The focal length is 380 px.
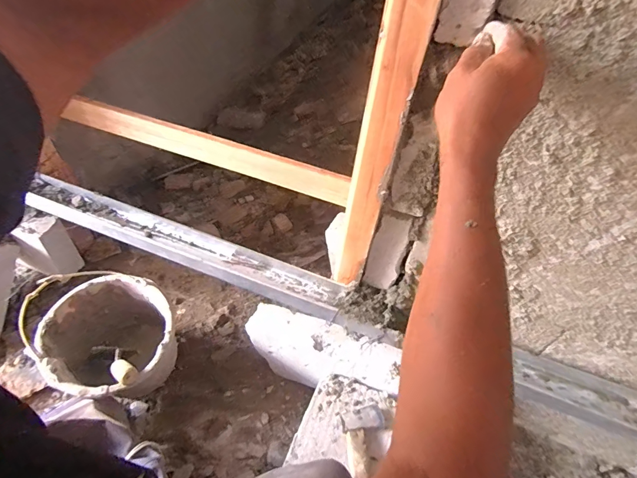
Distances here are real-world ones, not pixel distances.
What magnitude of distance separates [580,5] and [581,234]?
273mm

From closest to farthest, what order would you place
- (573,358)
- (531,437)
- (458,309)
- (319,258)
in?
(458,309), (573,358), (531,437), (319,258)

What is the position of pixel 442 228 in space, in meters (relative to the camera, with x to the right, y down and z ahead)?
(0.100, -0.008, 0.304)

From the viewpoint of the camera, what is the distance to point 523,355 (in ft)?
2.19

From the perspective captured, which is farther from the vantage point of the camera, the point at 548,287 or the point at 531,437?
the point at 531,437

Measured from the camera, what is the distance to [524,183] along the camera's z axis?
0.47 metres

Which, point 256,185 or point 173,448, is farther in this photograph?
point 256,185

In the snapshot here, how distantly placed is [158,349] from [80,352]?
0.903ft

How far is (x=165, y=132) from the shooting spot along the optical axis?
0.77 m

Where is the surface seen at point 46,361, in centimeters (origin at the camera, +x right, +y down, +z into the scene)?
(-51.7, 23.3, 71.6)

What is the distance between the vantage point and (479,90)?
0.31 m

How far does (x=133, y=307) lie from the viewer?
3.021ft

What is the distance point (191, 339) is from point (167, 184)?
633mm

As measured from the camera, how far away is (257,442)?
0.83m

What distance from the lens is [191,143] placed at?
769 mm

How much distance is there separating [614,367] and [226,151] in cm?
79.2

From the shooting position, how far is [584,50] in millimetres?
356

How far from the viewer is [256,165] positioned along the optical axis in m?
0.75

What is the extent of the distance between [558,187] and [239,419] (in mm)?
792

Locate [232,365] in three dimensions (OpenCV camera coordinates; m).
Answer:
(-0.216, 0.320, 0.949)

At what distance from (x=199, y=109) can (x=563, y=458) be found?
1622 millimetres

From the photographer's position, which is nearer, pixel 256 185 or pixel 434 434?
pixel 434 434

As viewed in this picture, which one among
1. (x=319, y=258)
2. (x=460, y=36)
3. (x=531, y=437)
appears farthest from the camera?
(x=319, y=258)
